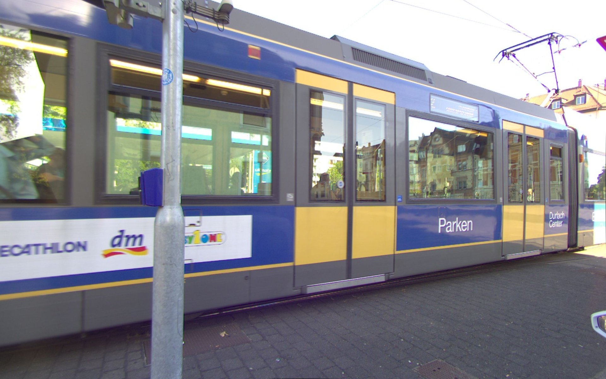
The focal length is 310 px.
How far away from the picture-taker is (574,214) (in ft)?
23.6

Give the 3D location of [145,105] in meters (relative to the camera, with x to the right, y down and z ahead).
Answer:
(-0.85, -0.44, 1.66)

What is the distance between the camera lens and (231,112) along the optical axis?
9.94ft

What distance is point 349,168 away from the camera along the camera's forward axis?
452 cm

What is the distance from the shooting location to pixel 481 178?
17.2ft

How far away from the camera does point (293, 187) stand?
633 centimetres

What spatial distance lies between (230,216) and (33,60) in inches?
73.5

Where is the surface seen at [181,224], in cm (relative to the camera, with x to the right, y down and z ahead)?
(-113, 29, 281)

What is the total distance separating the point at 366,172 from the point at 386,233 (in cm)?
83

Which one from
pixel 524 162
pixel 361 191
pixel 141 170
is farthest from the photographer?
pixel 524 162

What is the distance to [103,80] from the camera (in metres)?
2.47

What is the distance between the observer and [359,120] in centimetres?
403

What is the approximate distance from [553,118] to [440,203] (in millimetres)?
4873

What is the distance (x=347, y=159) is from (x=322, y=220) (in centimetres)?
130

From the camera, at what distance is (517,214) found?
19.3 ft

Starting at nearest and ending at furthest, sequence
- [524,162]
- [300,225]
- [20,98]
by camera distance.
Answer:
[20,98]
[300,225]
[524,162]

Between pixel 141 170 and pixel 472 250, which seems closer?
pixel 141 170

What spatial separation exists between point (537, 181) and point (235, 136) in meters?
6.26

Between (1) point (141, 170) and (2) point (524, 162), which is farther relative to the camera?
(2) point (524, 162)

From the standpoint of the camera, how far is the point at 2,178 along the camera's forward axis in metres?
2.20

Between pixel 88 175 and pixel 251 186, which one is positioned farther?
pixel 251 186

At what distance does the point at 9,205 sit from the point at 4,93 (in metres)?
0.76

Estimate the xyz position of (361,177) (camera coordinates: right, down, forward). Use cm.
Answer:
(73, -18, 404)
